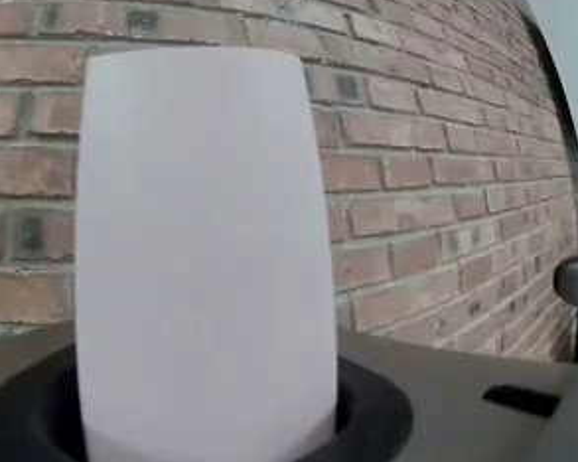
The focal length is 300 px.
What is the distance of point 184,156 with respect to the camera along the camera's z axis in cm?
6.2

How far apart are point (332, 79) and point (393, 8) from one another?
0.272 metres

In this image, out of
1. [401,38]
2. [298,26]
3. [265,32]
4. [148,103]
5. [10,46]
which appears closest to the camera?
[148,103]

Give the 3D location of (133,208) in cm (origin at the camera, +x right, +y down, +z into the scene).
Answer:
(-3.3, -0.4, 5.9)

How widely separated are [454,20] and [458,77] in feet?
0.641

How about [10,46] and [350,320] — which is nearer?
[10,46]

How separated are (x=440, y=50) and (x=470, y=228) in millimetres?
355

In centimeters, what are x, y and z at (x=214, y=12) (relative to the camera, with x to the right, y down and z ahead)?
(-8.0, -26.4, 29.1)

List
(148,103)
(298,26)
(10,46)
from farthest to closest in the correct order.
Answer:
(298,26) > (10,46) > (148,103)

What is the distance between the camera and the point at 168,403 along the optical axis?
0.061m

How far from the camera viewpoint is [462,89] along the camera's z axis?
1.862 feet

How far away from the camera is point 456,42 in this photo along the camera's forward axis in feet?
1.933

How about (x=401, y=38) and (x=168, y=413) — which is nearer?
(x=168, y=413)

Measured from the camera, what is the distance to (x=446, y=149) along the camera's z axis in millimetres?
509

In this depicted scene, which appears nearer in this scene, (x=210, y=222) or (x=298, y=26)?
(x=210, y=222)

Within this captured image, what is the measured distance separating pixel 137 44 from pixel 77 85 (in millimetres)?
82

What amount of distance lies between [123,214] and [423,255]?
1.533ft

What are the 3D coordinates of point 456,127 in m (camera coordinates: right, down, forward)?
(0.325, -0.178, 0.535)

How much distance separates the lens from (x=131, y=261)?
5.9 cm

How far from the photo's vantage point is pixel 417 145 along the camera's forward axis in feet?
1.521

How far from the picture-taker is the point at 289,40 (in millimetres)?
346

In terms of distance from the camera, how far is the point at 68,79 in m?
0.211
